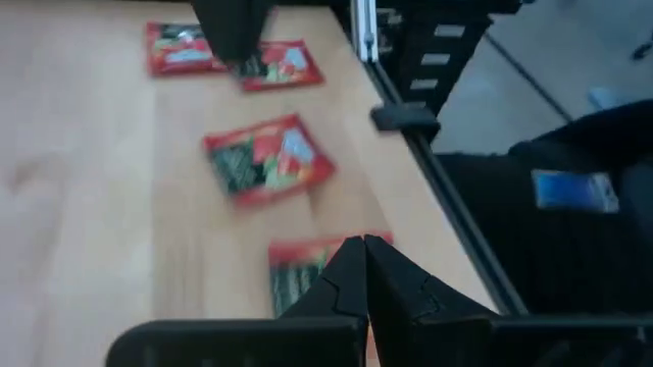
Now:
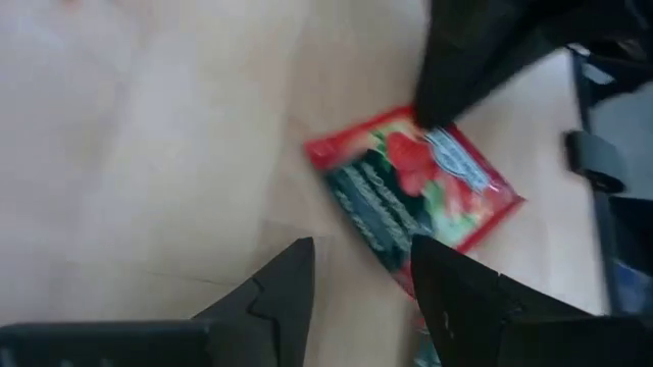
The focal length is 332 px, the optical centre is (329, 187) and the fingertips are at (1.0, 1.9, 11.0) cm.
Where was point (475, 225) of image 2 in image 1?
[300, 180]
